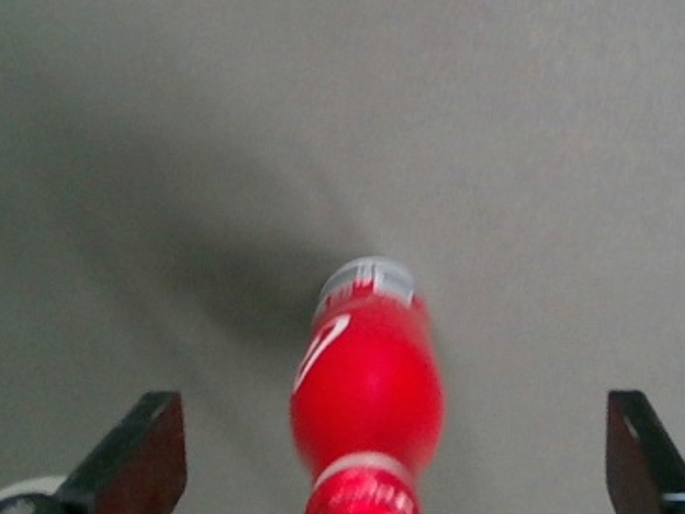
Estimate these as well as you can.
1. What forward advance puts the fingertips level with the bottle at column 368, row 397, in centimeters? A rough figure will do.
4
